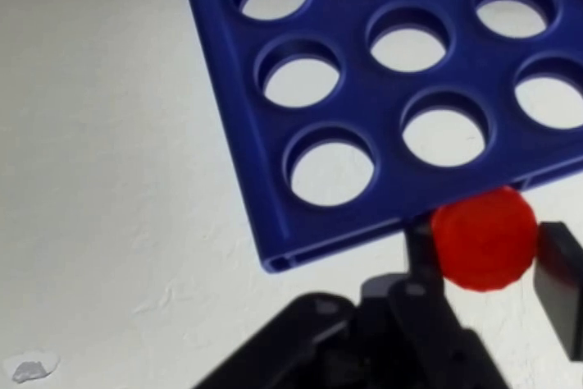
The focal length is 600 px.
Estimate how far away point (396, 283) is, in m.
0.128
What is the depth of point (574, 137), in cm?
16.7
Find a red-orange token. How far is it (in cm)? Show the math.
Position in the image: (485, 228)
Edges: (473, 197), (502, 287)
Size in the image = √((502 − 473)² + (287 − 197)²) = 95 px
Actual size ≈ 2.5 cm
Distance = focal length × actual size / size in the image = 600 × 2.5 / 95 = 15.8 cm
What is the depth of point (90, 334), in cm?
28.0
